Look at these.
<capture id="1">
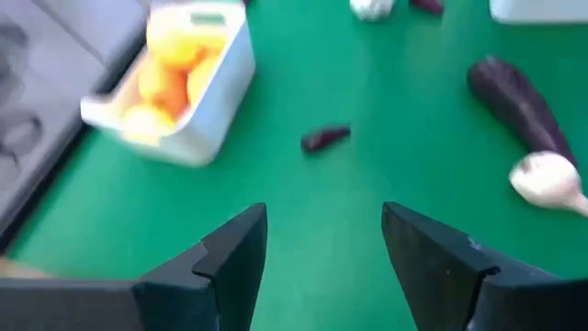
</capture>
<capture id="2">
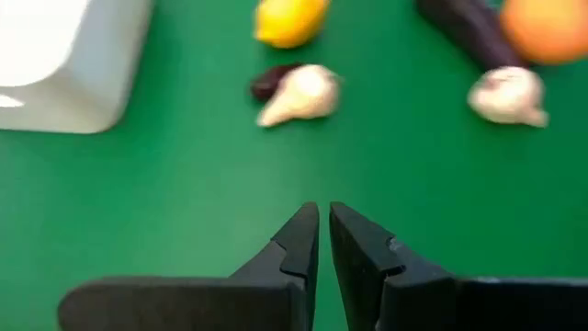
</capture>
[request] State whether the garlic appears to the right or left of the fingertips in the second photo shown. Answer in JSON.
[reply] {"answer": "right"}
